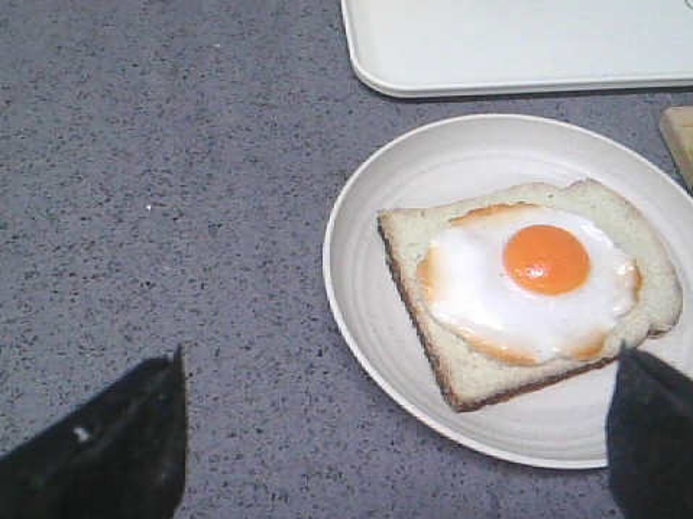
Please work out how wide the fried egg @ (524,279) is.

approximately 8.9 centimeters

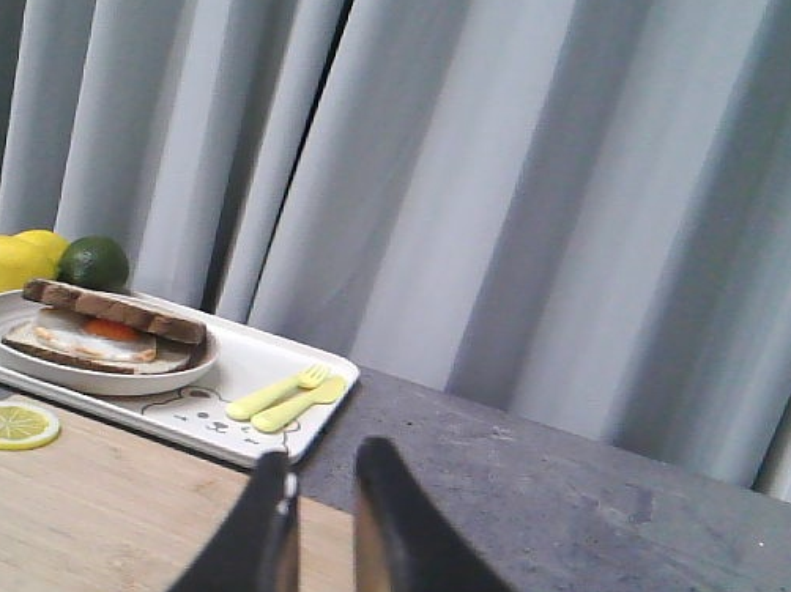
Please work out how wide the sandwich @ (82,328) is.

approximately 6.3 centimeters

